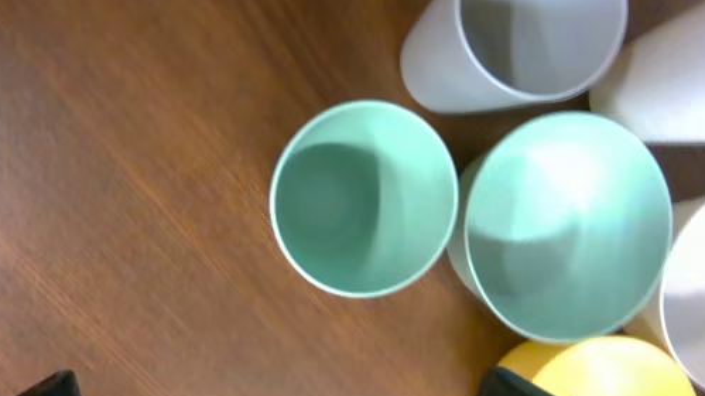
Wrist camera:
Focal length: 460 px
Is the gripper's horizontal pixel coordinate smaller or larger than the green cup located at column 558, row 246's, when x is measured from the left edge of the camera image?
smaller
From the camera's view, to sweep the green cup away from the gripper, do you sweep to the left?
no
